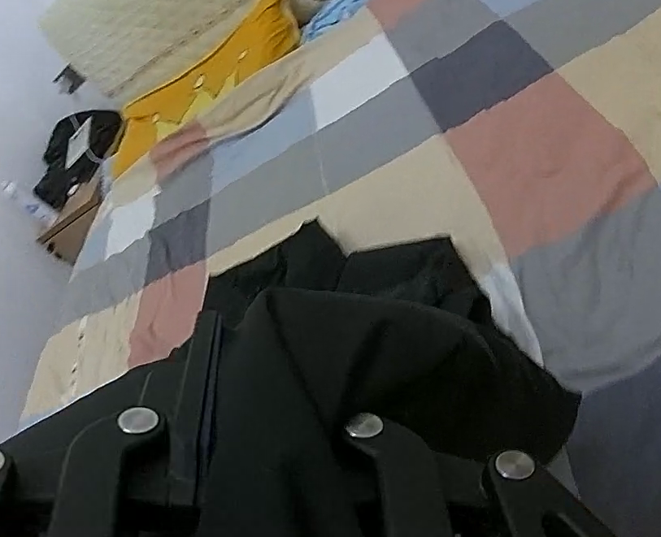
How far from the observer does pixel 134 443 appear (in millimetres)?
73

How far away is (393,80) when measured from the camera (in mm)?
720

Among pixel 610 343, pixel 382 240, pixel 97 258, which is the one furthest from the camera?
pixel 97 258

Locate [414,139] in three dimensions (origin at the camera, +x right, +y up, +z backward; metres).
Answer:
(0.111, 0.163, -0.629)

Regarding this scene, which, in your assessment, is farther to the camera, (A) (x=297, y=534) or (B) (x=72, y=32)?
(B) (x=72, y=32)

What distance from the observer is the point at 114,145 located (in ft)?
4.862

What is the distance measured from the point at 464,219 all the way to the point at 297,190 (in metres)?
0.311

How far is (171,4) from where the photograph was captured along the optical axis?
1097mm

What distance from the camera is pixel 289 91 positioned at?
0.899m

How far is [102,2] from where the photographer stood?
110.3 centimetres

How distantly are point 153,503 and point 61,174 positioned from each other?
1.709m

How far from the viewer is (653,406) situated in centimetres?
29.6

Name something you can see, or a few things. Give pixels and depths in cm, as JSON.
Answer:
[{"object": "checked quilt", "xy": [537, 149], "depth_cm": 48.4}]

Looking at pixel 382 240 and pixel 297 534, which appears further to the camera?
pixel 382 240

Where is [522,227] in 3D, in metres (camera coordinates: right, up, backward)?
(0.183, 0.034, -0.451)

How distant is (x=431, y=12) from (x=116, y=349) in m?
0.760

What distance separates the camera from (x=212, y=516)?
0.226 feet
